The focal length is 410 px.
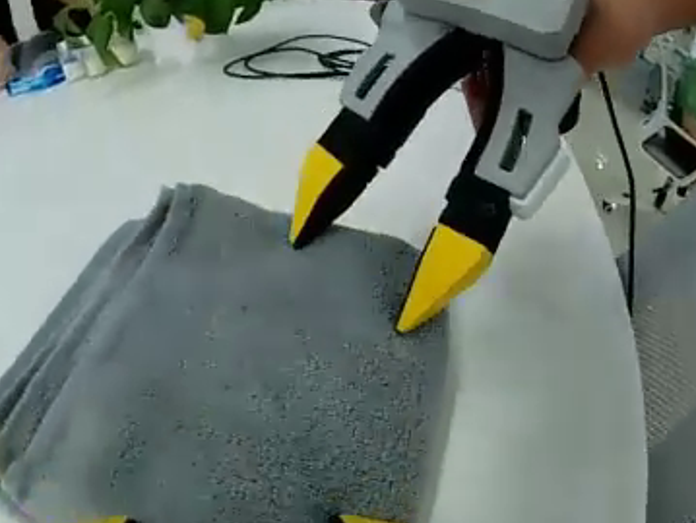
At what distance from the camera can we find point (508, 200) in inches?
5.85

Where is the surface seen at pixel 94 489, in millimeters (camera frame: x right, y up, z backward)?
(-82, -74, -101)

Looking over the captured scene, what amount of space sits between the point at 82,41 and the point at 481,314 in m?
0.726

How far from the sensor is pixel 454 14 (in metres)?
0.146

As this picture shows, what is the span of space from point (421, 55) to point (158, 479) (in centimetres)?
20.1

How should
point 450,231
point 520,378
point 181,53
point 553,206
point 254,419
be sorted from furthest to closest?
point 181,53
point 553,206
point 520,378
point 450,231
point 254,419

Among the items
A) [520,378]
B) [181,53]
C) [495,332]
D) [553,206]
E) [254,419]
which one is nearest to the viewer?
[254,419]

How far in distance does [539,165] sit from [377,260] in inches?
3.55

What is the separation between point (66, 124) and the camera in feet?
1.385

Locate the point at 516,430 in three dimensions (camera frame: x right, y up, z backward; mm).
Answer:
(84, -74, -173)

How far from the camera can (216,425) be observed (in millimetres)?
128

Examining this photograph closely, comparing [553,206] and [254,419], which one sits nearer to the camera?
[254,419]

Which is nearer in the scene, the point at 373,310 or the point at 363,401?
the point at 363,401

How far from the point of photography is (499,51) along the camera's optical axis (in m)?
0.151

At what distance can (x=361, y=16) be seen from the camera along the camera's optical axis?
1049mm

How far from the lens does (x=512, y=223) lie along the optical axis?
0.975 feet

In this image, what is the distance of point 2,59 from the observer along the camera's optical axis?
612mm

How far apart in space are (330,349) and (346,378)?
0.014 meters

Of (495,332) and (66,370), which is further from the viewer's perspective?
(495,332)

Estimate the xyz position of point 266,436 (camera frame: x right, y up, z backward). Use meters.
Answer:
(-0.026, -0.059, -0.128)

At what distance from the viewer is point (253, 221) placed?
0.689 feet

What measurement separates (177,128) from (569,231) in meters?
0.377

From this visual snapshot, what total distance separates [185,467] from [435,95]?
19.5 cm
